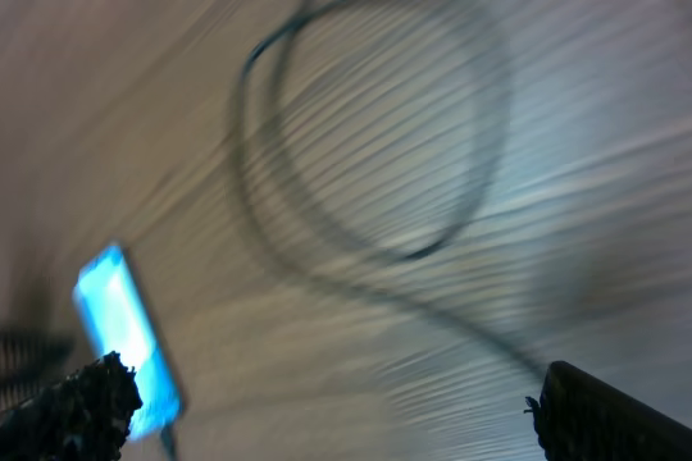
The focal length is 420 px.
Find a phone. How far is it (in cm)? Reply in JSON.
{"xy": [105, 293], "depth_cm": 37.8}
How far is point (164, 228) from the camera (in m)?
0.352
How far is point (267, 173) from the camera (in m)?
0.303
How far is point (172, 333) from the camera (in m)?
0.355
